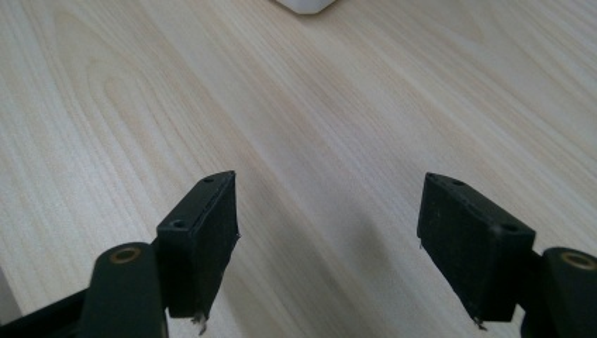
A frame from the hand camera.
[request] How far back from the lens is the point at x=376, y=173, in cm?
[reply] 13.7
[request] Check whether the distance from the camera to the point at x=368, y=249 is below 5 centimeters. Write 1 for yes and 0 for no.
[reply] 0
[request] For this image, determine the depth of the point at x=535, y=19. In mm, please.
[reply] 171
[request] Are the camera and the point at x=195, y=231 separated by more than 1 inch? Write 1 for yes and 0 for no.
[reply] 1
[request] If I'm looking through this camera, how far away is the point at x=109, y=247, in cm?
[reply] 12.2
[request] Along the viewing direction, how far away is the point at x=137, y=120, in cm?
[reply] 14.1
